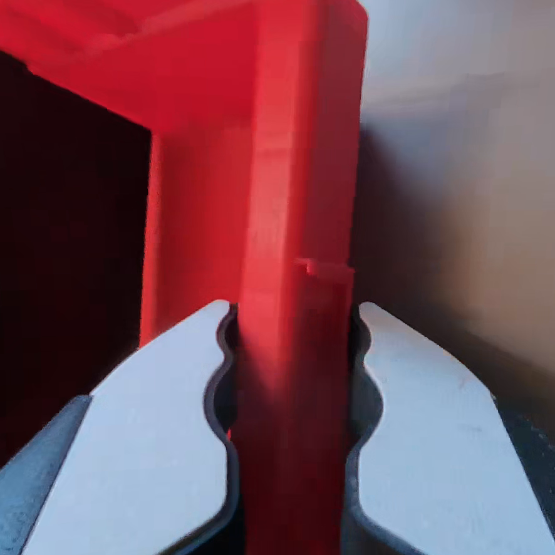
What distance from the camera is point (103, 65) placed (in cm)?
16.7

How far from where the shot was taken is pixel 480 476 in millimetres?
73

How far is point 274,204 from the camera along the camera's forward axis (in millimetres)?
117

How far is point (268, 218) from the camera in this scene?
11.7 centimetres

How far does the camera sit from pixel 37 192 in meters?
0.172

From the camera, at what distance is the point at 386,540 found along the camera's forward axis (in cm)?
6.3

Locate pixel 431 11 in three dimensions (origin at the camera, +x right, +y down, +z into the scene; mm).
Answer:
(45, -74, 157)

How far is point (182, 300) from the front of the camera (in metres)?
0.183

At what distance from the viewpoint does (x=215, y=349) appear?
0.347 ft

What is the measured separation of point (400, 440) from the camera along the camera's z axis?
81 millimetres
